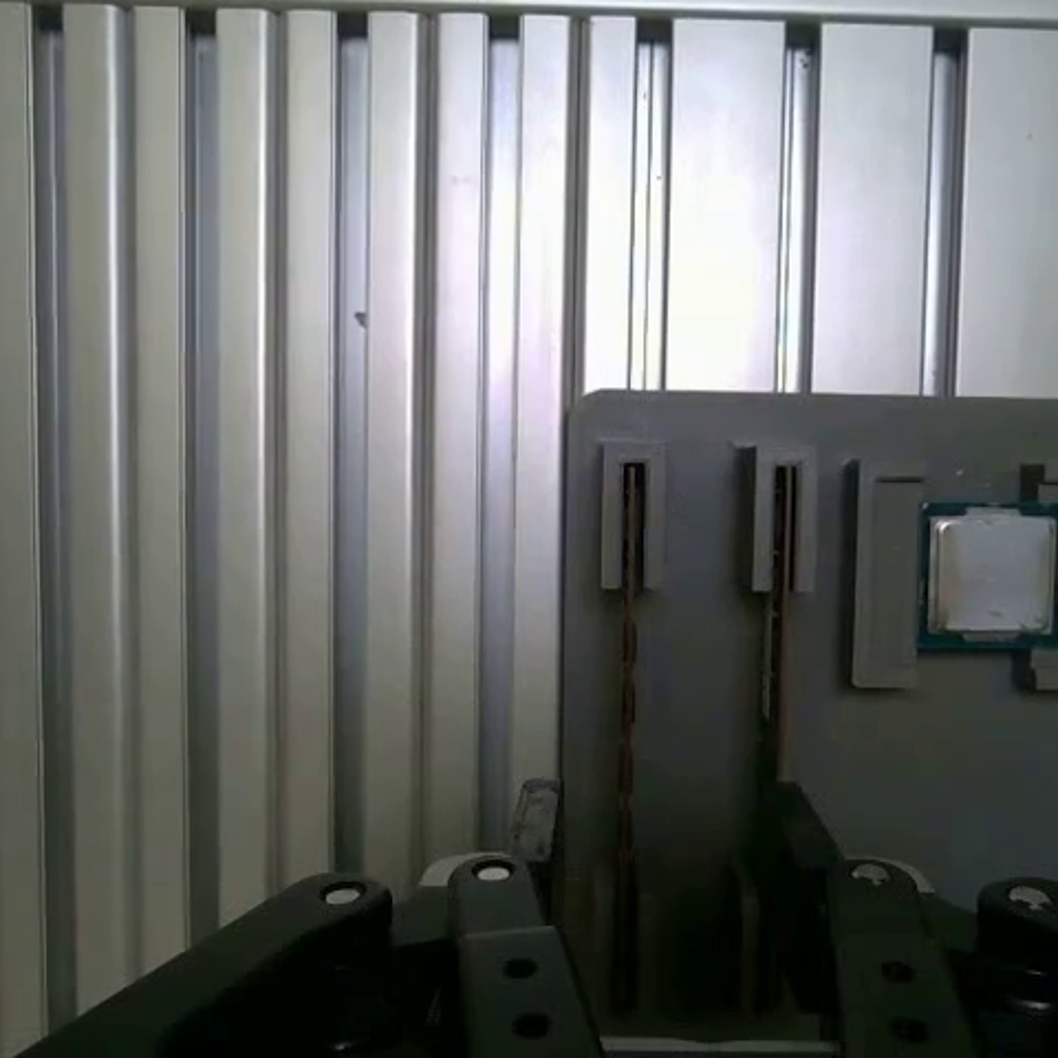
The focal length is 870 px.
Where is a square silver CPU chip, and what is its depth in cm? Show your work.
Pixel: (988, 583)
Endpoints: (991, 505), (991, 646)
Apparent span = 646 − 505 = 141 px
Physical span ≈ 3.6 cm
Distance = focal length × physical span ÷ apparent span = 870 × 3.6 ÷ 141 = 22.2 cm
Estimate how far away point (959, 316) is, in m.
0.232
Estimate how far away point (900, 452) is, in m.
0.226
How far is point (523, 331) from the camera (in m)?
0.232
